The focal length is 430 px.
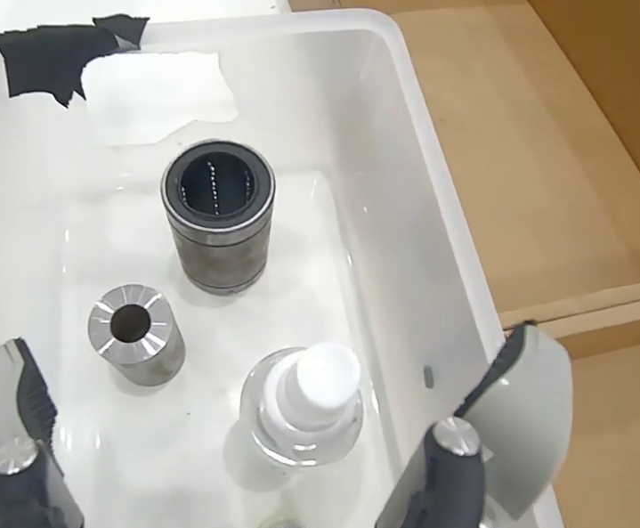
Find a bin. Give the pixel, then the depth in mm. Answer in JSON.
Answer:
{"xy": [525, 130], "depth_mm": 324}

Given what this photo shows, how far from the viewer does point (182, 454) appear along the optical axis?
0.198 m

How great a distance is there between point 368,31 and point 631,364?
0.759 ft

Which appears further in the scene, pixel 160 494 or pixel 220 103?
pixel 220 103

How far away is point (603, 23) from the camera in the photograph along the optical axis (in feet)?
1.094

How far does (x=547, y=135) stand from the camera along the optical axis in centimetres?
32.5

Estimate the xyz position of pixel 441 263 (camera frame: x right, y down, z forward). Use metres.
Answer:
(0.045, 0.000, 0.169)

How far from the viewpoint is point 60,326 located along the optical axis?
21.5cm

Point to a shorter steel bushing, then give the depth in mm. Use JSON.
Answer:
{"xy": [136, 330], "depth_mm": 184}

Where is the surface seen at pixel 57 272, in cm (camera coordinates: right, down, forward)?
(-15.2, 0.3, 22.7)

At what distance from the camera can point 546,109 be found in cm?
33.6

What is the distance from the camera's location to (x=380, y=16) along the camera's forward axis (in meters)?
0.207

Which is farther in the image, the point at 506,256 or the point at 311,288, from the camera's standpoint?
the point at 506,256

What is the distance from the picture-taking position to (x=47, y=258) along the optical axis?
228 millimetres

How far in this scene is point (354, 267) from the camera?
0.257 meters

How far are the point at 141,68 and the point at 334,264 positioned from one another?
0.143m

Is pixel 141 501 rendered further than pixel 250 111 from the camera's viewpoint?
No

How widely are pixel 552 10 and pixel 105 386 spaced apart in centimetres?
43.1

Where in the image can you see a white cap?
(304, 410)

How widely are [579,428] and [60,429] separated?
0.275m

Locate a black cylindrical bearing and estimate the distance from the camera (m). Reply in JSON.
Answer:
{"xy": [218, 216], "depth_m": 0.181}
